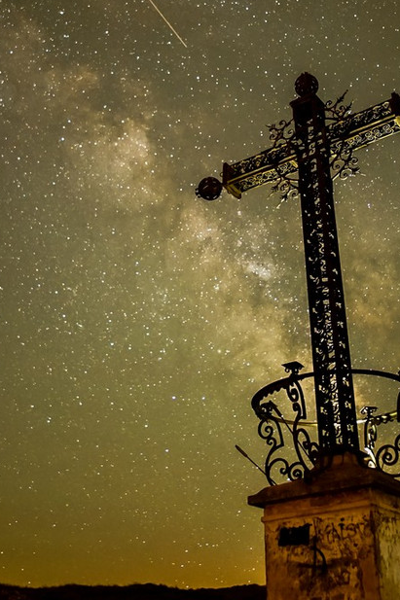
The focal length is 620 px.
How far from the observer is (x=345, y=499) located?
6.14 meters

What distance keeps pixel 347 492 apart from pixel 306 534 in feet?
1.94

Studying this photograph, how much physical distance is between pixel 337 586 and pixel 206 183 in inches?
245

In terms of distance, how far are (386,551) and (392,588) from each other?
30cm

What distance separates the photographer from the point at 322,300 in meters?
7.87

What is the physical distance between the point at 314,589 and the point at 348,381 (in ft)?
7.38

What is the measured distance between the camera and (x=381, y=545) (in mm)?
5931

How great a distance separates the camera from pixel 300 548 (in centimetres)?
635

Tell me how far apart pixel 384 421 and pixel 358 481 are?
153cm

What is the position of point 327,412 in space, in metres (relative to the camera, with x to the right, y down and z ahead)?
(1.47, 1.27, 7.33)

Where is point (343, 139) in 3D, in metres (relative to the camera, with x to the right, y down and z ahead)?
(2.05, -2.30, 8.64)

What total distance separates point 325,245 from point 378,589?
3.94 m

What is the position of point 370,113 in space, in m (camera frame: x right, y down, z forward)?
(2.47, -2.70, 8.65)

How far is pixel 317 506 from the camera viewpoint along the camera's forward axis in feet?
20.7

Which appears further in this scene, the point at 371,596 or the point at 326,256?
the point at 326,256

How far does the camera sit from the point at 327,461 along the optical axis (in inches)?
263

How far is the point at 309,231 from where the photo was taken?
8262mm

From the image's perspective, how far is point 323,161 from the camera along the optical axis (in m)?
8.57

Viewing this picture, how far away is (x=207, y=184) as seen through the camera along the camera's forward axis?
1013 centimetres
